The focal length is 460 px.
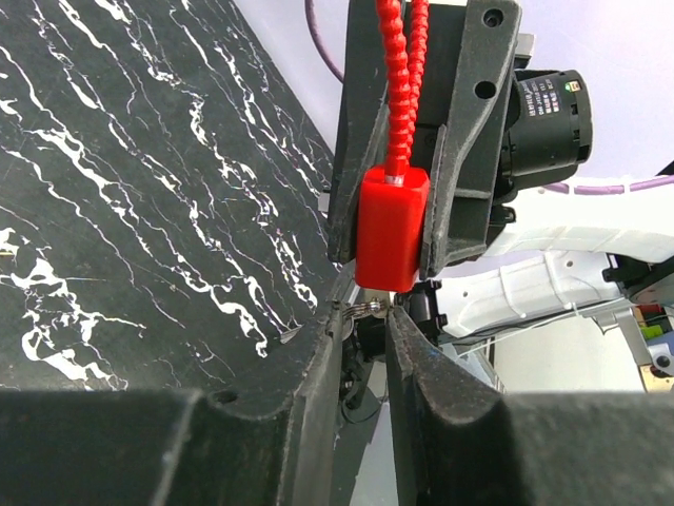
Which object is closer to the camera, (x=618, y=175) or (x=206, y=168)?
(x=206, y=168)

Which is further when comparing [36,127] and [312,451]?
[36,127]

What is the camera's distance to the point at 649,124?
2.091 feet

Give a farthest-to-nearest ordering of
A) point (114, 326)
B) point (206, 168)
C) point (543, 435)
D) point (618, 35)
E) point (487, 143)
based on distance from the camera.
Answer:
point (618, 35), point (206, 168), point (114, 326), point (487, 143), point (543, 435)

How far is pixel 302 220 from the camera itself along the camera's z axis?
63.7 cm

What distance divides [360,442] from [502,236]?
14.16 inches

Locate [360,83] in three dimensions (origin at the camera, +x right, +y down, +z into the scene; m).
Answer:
(0.009, -0.064, 0.172)

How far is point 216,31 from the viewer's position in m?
0.621

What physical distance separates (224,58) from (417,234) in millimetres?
576

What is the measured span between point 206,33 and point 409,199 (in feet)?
1.918

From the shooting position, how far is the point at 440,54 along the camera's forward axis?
18.7 centimetres

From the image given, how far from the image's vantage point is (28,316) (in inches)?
13.03

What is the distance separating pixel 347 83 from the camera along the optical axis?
173mm

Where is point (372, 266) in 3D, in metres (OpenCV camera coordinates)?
(0.010, 0.004, 0.129)

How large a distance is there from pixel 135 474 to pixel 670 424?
38 mm

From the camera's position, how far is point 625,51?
1.956 feet

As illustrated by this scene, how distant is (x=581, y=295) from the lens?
0.467 metres

